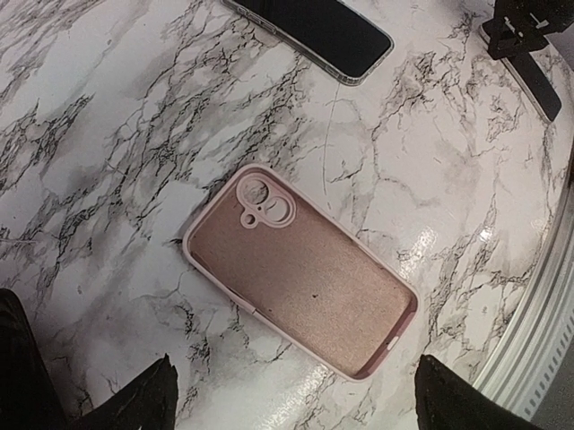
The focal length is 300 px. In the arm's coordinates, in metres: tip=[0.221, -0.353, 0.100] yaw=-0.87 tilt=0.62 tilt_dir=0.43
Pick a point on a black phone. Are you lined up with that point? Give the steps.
Black phone: at (337, 38)
Spot straight below the gripper: (268, 329)
Error right in the image ≈ 0.054 m
Error up in the image ≈ 0.219 m
Image right, in the arm's axes = (cos(yaw), sin(yaw)) = (cos(-0.87), sin(-0.87)) = (0.645, -0.764)
Image up, in the arm's axes = (-sin(yaw), cos(yaw)) = (0.764, 0.645)
Move = error right × image right + error up × image up = 0.054 × (0.645, -0.764) + 0.219 × (0.764, 0.645) = (0.202, 0.100) m
New position = tip + move = (0.221, -0.353) + (0.202, 0.100) = (0.423, -0.253) m
Distance to move = √(0.202² + 0.100²) = 0.225 m
Lined up (within 0.02 m)? 0.225 ≥ 0.02, so no
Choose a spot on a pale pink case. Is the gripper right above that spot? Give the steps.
Pale pink case: at (264, 244)
Spot straight below the gripper: (268, 329)
Error right in the image ≈ -0.002 m
Error up in the image ≈ 0.054 m
Image right, in the arm's axes = (cos(yaw), sin(yaw)) = (cos(-0.87), sin(-0.87)) = (0.645, -0.764)
Image up, in the arm's axes = (-sin(yaw), cos(yaw)) = (0.764, 0.645)
Move = error right × image right + error up × image up = -0.002 × (0.645, -0.764) + 0.054 × (0.764, 0.645) = (0.040, 0.036) m
New position = tip + move = (0.221, -0.353) + (0.040, 0.036) = (0.261, -0.317) m
Distance to move = √(0.040² + 0.036²) = 0.054 m
Lined up (within 0.02 m)? 0.054 ≥ 0.02, so no
